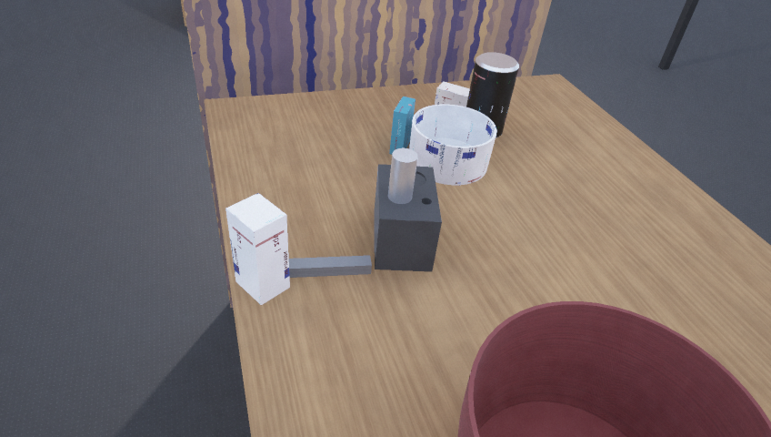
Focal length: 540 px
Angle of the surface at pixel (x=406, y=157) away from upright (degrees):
90
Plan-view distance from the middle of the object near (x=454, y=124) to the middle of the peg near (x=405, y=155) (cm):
21
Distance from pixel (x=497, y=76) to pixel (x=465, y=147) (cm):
15
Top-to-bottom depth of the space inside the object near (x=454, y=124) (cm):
6
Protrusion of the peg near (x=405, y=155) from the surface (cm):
6
